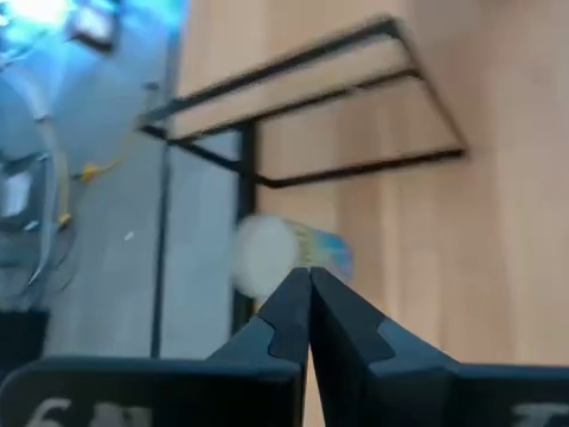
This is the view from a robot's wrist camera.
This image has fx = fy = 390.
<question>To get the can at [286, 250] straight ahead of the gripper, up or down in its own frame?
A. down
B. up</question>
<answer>A</answer>
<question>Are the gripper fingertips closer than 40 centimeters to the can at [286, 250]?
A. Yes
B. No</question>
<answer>A</answer>
